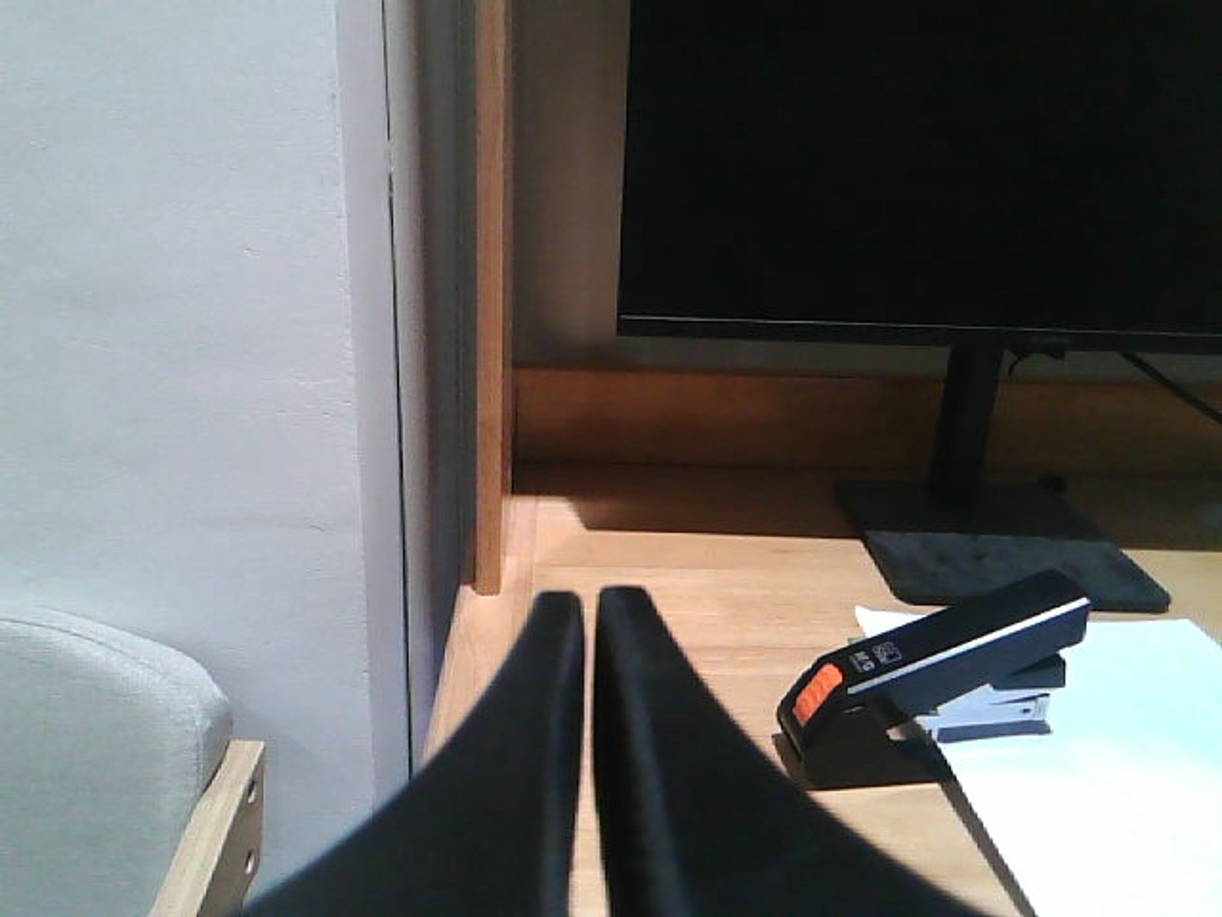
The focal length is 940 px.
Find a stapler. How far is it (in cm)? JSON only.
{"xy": [974, 667], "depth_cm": 43.5}
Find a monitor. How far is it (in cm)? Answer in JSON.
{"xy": [978, 180], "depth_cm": 55.6}
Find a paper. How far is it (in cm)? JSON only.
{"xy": [1100, 810], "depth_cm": 41.7}
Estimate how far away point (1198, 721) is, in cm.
48.4
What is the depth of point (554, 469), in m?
0.777
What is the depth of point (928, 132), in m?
0.548
